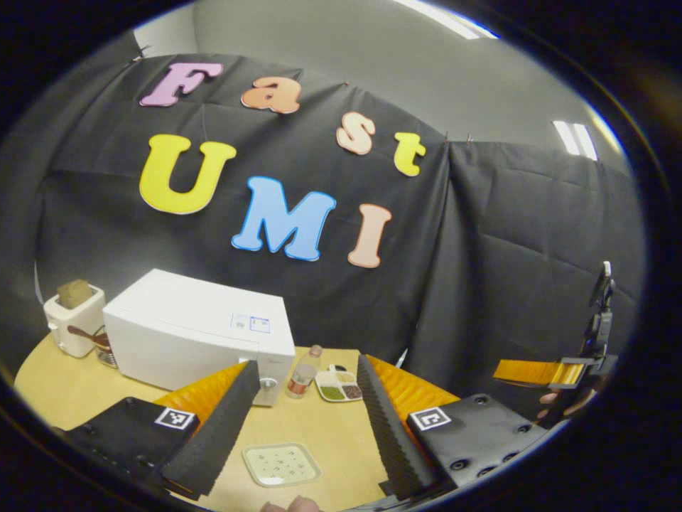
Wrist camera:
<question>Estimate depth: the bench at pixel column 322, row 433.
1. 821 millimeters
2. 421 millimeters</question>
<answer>2</answer>
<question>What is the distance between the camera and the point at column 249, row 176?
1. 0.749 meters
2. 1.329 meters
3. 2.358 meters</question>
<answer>1</answer>
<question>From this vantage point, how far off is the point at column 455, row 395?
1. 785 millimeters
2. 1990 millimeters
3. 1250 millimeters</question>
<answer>1</answer>
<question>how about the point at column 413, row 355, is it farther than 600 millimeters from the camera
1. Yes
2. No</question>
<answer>1</answer>
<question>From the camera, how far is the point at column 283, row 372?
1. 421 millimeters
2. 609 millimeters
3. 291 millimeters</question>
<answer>1</answer>
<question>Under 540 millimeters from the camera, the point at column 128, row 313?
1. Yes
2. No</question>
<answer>1</answer>
